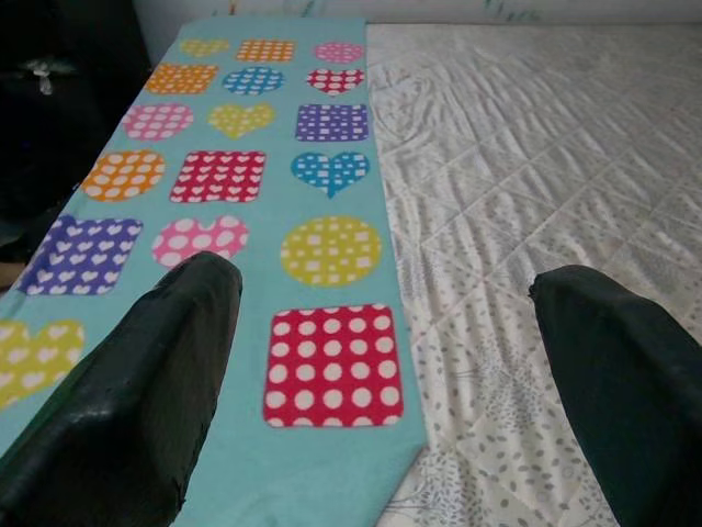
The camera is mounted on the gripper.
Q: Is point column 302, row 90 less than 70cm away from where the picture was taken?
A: no
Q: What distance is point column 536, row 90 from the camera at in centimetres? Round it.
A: It's 95cm away.
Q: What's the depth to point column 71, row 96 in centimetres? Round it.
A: The camera is 104cm from point column 71, row 96.
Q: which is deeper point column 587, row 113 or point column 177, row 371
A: I'd go with point column 587, row 113.
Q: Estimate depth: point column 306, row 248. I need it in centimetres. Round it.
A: Approximately 60cm.
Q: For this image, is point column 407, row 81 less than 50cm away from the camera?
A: no
